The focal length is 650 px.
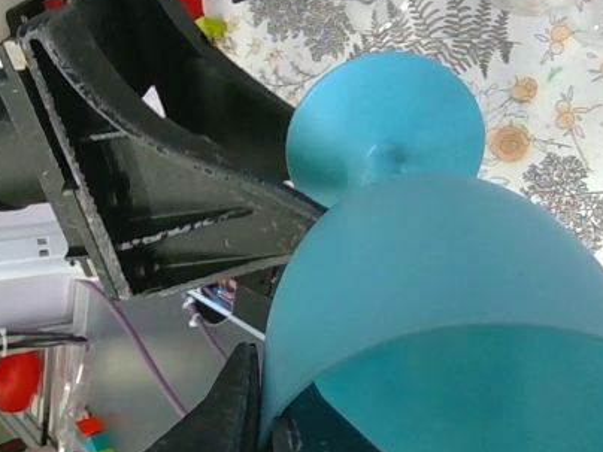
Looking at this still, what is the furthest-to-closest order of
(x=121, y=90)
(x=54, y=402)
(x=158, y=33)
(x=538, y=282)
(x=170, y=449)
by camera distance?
1. (x=54, y=402)
2. (x=158, y=33)
3. (x=121, y=90)
4. (x=538, y=282)
5. (x=170, y=449)

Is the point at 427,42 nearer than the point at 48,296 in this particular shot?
Yes

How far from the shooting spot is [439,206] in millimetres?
134

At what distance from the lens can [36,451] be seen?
3.323 ft

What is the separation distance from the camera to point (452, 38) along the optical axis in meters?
0.53

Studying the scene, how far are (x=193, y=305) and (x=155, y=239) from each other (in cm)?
55.3

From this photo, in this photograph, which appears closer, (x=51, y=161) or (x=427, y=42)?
(x=51, y=161)

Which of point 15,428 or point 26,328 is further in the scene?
point 15,428

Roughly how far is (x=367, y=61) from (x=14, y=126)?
128 millimetres

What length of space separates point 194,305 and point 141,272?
544 mm

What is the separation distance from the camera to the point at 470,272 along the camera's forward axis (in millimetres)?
110

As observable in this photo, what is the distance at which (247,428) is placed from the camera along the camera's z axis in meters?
0.09

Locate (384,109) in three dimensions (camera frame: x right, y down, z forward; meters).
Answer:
(0.030, -0.042, 0.240)

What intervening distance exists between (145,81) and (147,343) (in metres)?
0.62

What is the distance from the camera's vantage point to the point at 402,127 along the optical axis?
9.51 inches

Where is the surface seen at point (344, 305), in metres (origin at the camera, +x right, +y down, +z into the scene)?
(0.007, 0.014, 0.112)

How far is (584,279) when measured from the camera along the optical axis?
11.4cm

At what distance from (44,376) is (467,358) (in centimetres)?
100.0

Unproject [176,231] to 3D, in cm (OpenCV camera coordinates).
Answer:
(-4.3, 0.2, 22.2)

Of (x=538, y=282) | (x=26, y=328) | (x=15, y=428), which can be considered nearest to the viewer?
(x=538, y=282)

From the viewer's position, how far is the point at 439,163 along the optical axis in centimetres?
24.6

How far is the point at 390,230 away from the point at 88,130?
4.68 inches

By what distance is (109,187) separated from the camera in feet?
0.71
